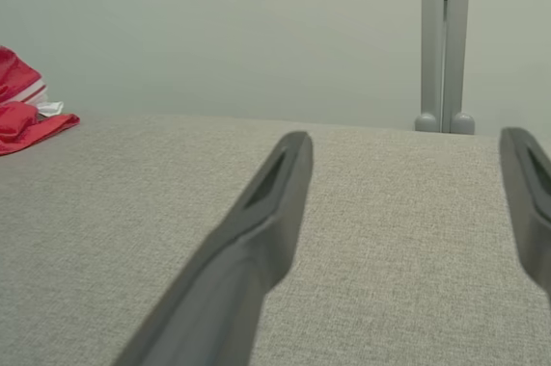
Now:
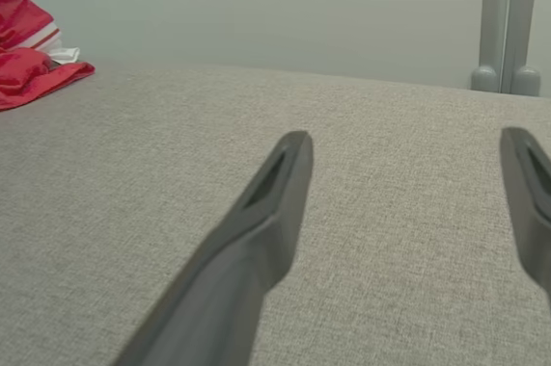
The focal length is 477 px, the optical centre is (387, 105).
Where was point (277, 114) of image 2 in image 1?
[248, 151]
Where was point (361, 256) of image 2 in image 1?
[320, 248]
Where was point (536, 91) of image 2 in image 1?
[471, 131]
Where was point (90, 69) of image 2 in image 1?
[75, 120]
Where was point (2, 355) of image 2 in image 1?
[41, 331]
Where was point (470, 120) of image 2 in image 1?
[406, 151]
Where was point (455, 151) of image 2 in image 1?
[393, 174]
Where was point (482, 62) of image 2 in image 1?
[423, 109]
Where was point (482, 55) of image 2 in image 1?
[423, 103]
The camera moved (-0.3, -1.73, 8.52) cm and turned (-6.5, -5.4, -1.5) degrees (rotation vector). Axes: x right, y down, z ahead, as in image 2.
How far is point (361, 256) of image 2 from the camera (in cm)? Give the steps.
Match in image 1: (320, 248)
Lens distortion: small
With the camera's turn undone = (320, 248) rotated by (6.5, 5.4, 1.5) degrees = (364, 189)
Parallax in y = 189 − 256 = -67 px
Pixels from centre = 189 − 105 = 84 px
Depth = (focal length × move down − pixels from centre × move ahead) ÷ parallax = (477 × (-1.73) − 84 × 8.52) ÷ (-67) = (-825.21 − 715.68) ÷ (-67) = -1540.89 ÷ (-67) = 23.0 cm
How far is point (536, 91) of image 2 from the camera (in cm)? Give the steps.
Match in image 1: (471, 131)
Lens distortion: small
With the camera's turn undone = (471, 131) rotated by (6.5, 5.4, 1.5) degrees = (518, 80)
Parallax in x = 518 − 536 = -18 px
Pixels from centre = 518 − 387 = 131 px
Depth = (focal length × move right − pixels from centre × move ahead) ÷ parallax = (477 × (-0.3) − 131 × 8.52) ÷ (-18) = (-143.1 − 1116.12) ÷ (-18) = -1259.22 ÷ (-18) = 70.0 cm
